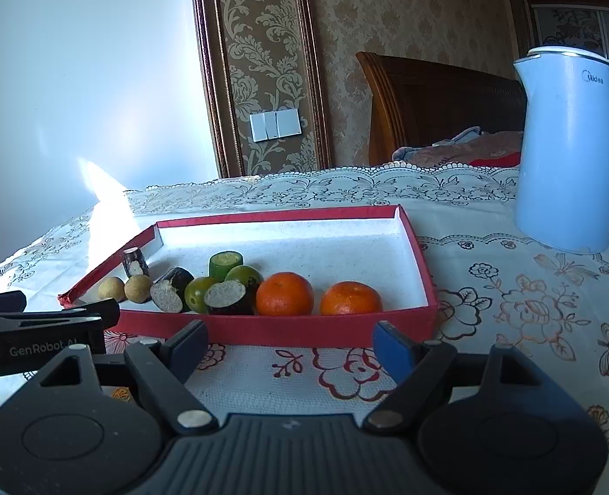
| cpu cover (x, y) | no cpu cover visible |
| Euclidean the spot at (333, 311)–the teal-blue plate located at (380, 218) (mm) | no teal-blue plate in this image |
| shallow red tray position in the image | (299, 332) |
